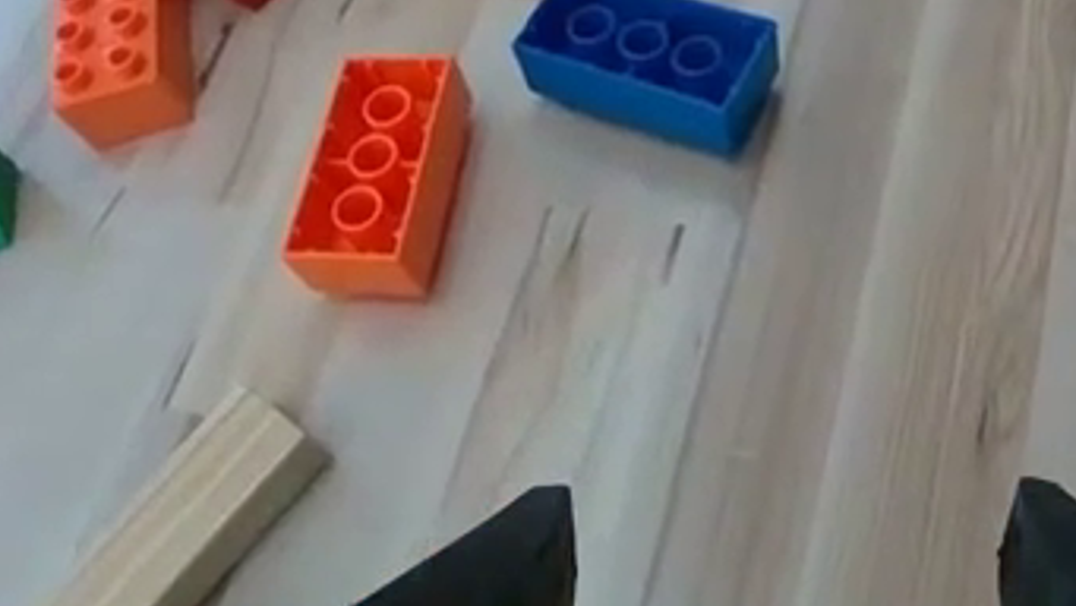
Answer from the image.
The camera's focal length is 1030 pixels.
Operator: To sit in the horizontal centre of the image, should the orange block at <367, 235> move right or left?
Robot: Right
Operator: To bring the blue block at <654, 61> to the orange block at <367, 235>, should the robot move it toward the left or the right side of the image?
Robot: Left
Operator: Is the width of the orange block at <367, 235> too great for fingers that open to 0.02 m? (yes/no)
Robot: Yes
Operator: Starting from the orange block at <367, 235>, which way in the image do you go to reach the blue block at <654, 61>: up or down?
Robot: Up
